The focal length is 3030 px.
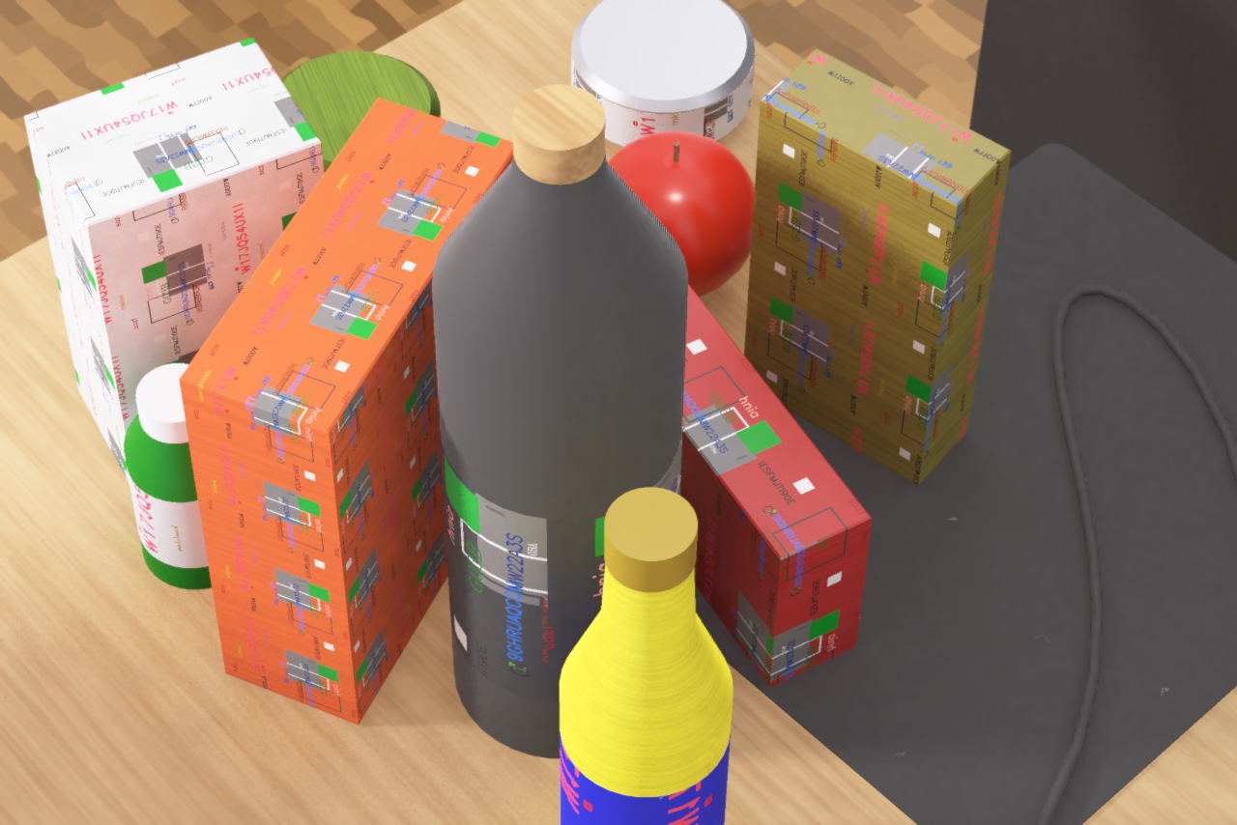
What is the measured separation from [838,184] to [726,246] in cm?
13.0

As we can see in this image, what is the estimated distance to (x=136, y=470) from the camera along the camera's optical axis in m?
1.19

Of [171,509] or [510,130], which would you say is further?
[510,130]

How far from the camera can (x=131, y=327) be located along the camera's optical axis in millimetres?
1192

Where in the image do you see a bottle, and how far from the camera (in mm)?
[549,404], 1022 mm

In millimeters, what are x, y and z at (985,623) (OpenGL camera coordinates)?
(149, -86, -1232)

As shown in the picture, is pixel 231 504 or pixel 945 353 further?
pixel 945 353

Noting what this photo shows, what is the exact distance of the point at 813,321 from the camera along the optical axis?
124.9 centimetres

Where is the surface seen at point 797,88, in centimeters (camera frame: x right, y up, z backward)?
(7.0, 12.7, -118.3)

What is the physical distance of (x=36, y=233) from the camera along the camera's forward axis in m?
2.49

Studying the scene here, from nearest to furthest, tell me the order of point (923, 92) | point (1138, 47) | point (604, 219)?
point (604, 219) → point (1138, 47) → point (923, 92)

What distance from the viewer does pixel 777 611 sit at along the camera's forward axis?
46.09 inches

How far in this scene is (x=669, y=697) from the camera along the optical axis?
1.01 meters

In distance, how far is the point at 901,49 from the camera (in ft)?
8.64

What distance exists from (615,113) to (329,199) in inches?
11.16

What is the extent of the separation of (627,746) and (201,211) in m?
0.29

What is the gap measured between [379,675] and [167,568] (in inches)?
4.02

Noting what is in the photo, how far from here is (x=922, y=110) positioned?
1.18 metres
